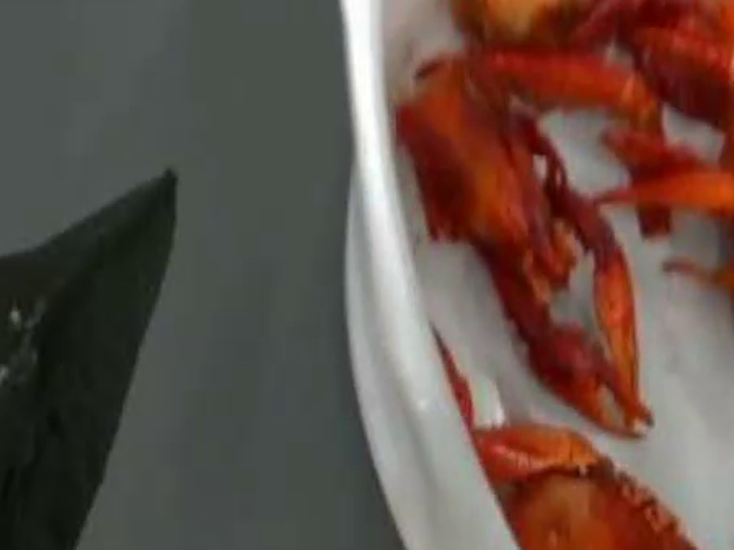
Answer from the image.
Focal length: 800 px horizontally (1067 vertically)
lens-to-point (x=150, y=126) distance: 21.7 cm
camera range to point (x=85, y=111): 21.3 cm
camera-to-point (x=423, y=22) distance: 21.5 cm
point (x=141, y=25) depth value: 22.5 cm
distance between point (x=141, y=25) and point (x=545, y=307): 12.6 cm
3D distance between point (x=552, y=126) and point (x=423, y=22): 4.2 cm
